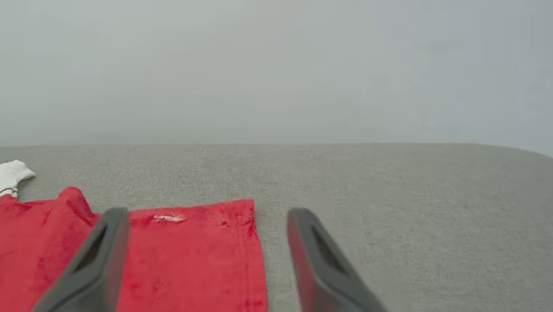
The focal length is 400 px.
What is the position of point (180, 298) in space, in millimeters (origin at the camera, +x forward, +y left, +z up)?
(265, 65, -99)

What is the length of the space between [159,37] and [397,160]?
37.3 centimetres

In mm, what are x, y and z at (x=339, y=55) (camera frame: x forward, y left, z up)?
(613, -86, 140)

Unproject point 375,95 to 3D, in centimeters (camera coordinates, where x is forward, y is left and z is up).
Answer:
(64.0, -14.2, 8.8)

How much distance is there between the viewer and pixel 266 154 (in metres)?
0.467

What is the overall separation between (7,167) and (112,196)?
0.469 feet

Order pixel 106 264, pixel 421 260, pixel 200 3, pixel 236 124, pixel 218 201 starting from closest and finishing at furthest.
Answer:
1. pixel 106 264
2. pixel 421 260
3. pixel 218 201
4. pixel 200 3
5. pixel 236 124

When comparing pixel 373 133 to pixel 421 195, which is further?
pixel 373 133

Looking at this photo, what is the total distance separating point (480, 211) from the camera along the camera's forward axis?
38.0 centimetres

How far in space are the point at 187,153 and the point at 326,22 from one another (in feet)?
0.907

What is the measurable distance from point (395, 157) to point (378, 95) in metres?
0.198

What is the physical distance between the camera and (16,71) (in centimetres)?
60.4

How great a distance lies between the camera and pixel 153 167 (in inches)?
17.06

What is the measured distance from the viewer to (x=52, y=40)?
0.585 metres

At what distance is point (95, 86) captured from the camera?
0.619m

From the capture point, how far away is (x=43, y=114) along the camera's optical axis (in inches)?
25.15

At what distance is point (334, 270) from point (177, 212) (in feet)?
0.901

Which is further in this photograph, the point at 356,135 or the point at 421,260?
the point at 356,135

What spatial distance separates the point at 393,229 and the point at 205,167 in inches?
7.83

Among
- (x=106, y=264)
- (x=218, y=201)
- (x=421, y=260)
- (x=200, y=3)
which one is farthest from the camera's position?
(x=200, y=3)

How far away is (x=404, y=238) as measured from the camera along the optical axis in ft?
1.118

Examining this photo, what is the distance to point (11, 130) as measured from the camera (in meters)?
0.650

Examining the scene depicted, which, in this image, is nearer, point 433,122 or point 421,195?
point 421,195
